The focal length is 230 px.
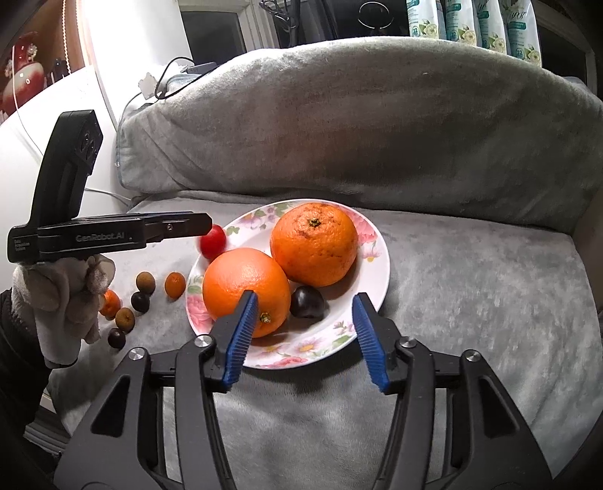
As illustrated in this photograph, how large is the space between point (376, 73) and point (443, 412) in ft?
0.886

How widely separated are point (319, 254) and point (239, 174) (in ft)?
0.640

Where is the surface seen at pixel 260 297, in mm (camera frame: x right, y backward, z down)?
(-26, -137, 36)

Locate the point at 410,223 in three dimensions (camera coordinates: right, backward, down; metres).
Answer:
(0.116, -0.233, -0.015)

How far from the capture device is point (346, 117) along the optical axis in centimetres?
20.0

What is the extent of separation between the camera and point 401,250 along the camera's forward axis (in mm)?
211

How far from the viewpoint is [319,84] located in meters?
0.186

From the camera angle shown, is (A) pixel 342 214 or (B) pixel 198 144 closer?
(A) pixel 342 214

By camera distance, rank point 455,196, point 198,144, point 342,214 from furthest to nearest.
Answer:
1. point 198,144
2. point 455,196
3. point 342,214

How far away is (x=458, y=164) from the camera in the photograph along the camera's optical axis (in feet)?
0.620

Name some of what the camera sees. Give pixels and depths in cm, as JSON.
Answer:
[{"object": "floral white plate", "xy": [373, 271], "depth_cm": 17.2}, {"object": "big grey cushion", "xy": [358, 121], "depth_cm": 19.9}, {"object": "small red tomato", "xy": [213, 241], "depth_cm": 20.0}, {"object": "dark plum", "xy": [307, 302], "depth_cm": 16.6}]

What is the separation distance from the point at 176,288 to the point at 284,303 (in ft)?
0.465

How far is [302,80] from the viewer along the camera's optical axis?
187 millimetres

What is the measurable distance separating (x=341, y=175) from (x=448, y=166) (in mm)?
120

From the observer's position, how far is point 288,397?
0.435 feet

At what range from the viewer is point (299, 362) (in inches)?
4.96

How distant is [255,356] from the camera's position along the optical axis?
13.7 centimetres

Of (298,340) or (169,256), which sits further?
(169,256)
